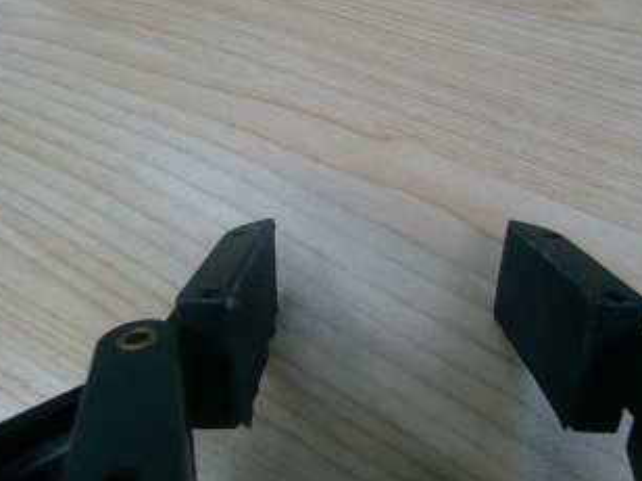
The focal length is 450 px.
the spot at pixel (355, 336) z-depth: 106 mm.
the spot at pixel (132, 51) distance to camera: 159 mm.
the spot at pixel (78, 23) camera distance: 167 mm.
the spot at pixel (551, 417) / the spot at pixel (132, 51) distance: 167 mm.
3D dist the spot at pixel (355, 336) to the spot at pixel (601, 404): 52 mm.
direct distance the spot at pixel (67, 13)–the spot at pixel (78, 23): 9 mm.
farther from viewpoint the spot at pixel (499, 105) vs the spot at pixel (67, 13): The spot at pixel (67, 13).
